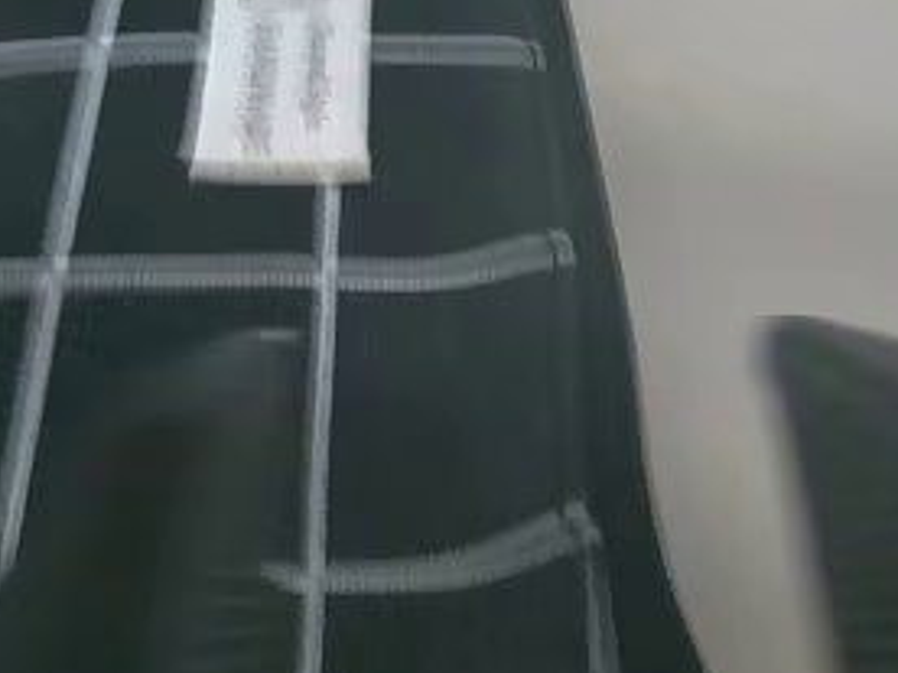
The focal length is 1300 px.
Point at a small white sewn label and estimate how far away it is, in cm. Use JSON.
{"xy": [278, 89], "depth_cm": 17.1}
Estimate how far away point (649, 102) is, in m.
0.201
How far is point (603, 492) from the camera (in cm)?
13.3
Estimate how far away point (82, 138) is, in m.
0.166
